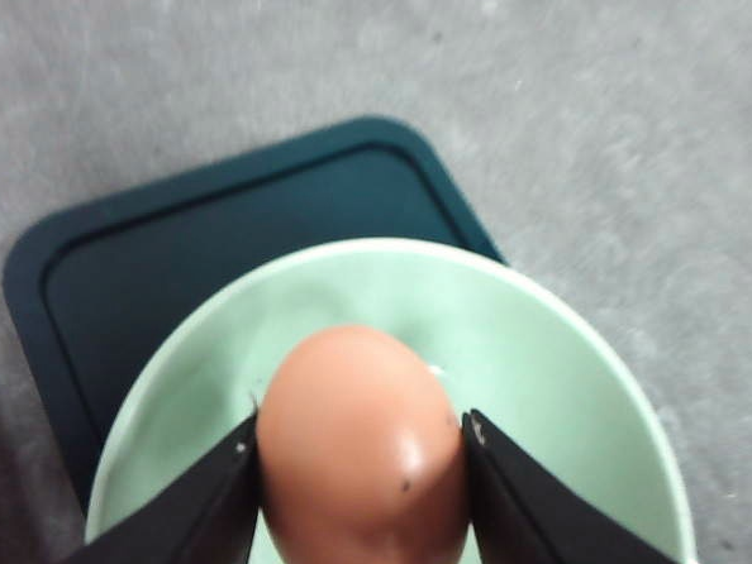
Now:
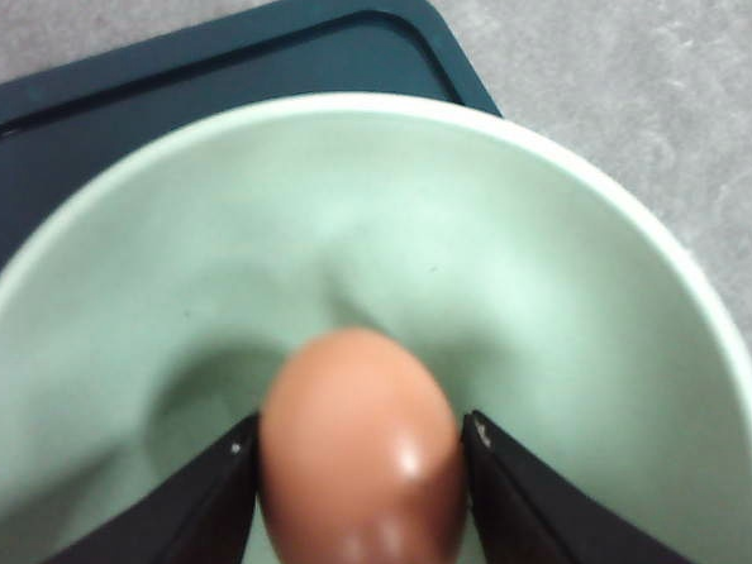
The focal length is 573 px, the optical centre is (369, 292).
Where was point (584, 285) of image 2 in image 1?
[542, 367]
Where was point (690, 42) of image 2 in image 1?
[638, 157]
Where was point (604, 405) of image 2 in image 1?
[562, 463]
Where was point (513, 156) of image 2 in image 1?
[483, 272]
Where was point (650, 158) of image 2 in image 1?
[605, 255]
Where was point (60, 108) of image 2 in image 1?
[128, 223]
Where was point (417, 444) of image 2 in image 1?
moved
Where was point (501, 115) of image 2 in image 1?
[481, 222]
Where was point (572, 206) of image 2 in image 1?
[529, 309]
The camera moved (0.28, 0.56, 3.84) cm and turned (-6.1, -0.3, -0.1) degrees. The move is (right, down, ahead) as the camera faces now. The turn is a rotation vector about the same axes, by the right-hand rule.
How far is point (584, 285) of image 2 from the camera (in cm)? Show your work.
In image 1: (542, 367)
Lens distortion: small
Without the rotation = (542, 367) rotated by (6.1, 0.3, 0.1) degrees = (544, 306)
Parallax in x = 544 - 584 = -40 px
Pixels from centre = 544 - 369 = 175 px
Depth = (focal length * move right - pixels from centre * move ahead) / parallax = (573 * 0.28 - 175 * 3.84) / (-40) = (160.44 - 672) / (-40) = -511.56 / (-40) = 12.8 cm
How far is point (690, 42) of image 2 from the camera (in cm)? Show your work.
In image 1: (638, 157)
Lens distortion: small
Without the rotation = (638, 157) rotated by (6.1, 0.3, 0.1) degrees = (651, 91)
Parallax in y = 91 - 42 = 49 px
Pixels from centre = 91 - 292 = -201 px
Depth = (focal length * move down - pixels from centre * move ahead) / parallax = (573 * 0.56 - (-201) * 3.84) / 49 = (320.88 - (-771.84)) / 49 = 1092.72 / 49 = 22.3 cm
